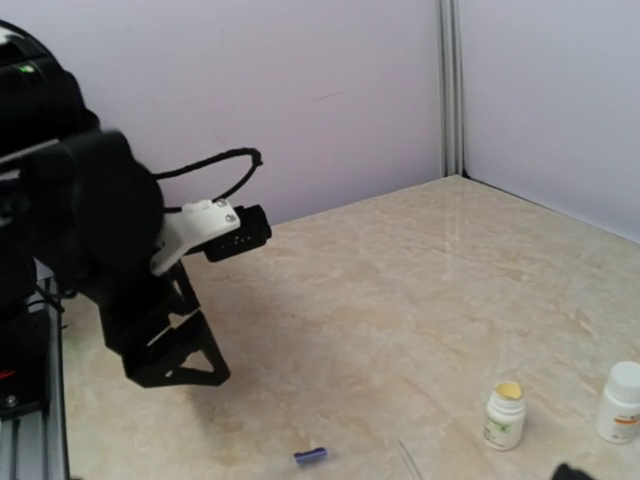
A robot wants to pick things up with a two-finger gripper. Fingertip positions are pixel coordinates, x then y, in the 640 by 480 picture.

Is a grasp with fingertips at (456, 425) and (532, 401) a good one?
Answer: Yes

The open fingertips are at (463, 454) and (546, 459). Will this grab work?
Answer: No

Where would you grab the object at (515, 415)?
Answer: [[472, 418], [537, 428]]

